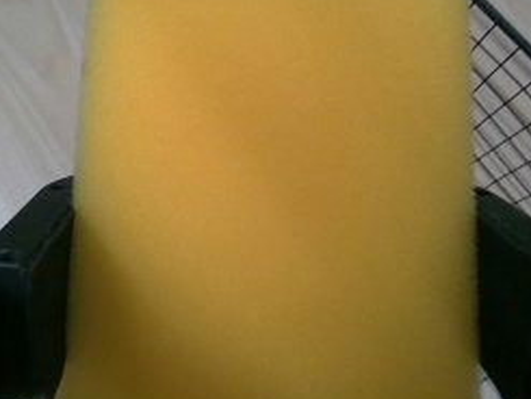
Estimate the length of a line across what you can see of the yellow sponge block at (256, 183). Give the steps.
Physical size ~ 6.7 cm
Endpoints: (74, 183), (471, 183)
Size in the image = 471 - 74 = 397 px
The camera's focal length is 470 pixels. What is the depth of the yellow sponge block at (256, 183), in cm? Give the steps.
Distance = focal length * physical size / size in the image = 470 * 6.7 / 397 = 7.9 cm
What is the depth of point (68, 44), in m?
0.267
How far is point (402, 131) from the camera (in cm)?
7.7
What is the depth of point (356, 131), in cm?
7.7
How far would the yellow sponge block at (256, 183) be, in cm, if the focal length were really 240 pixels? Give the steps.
Distance = focal length * physical size / size in the image = 240 * 6.7 / 397 = 4.1 cm
